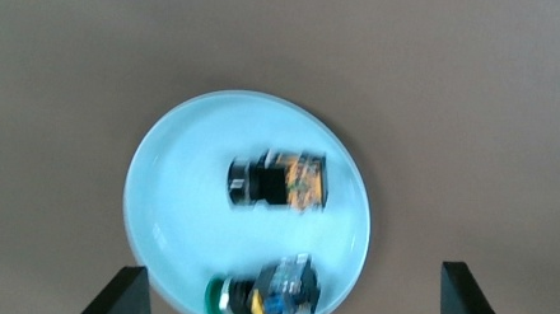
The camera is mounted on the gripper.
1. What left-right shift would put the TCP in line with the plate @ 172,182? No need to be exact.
left: 4 inches
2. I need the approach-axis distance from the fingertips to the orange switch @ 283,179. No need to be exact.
7 inches
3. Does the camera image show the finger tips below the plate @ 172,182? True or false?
true
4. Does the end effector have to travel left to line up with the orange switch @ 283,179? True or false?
true
